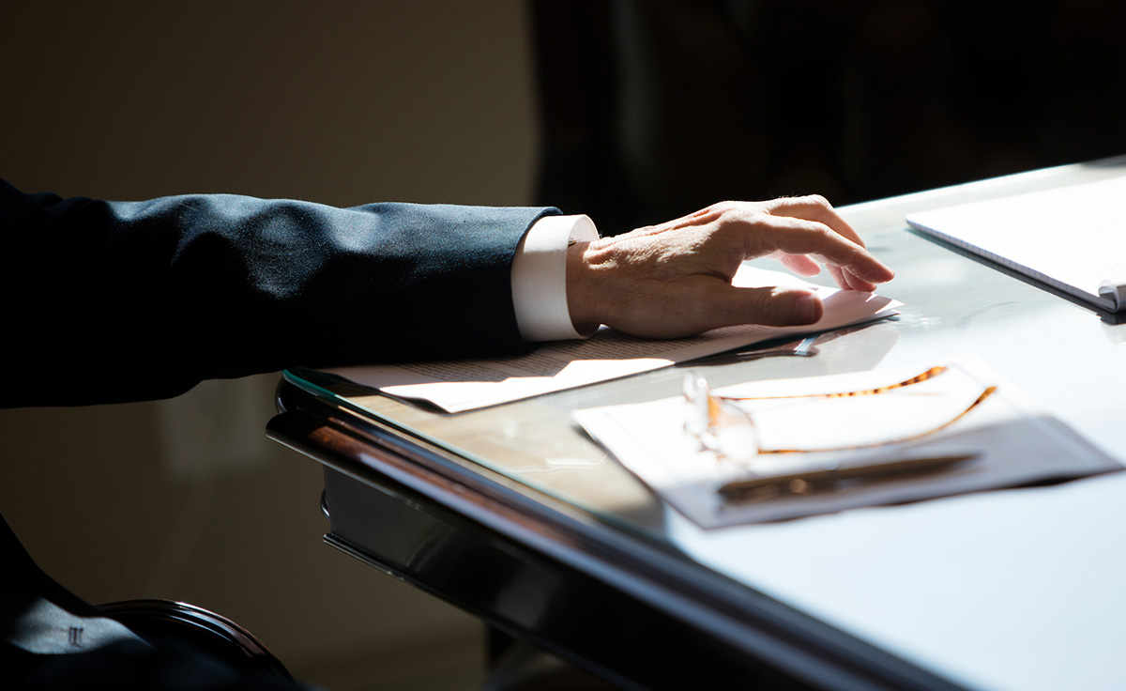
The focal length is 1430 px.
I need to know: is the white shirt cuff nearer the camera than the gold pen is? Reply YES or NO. NO
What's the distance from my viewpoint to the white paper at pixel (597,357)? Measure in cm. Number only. 77.5
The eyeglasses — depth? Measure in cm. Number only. 61.4
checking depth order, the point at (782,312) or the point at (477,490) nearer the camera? point at (477,490)
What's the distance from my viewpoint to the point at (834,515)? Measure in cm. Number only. 58.1
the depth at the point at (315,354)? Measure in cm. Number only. 79.4
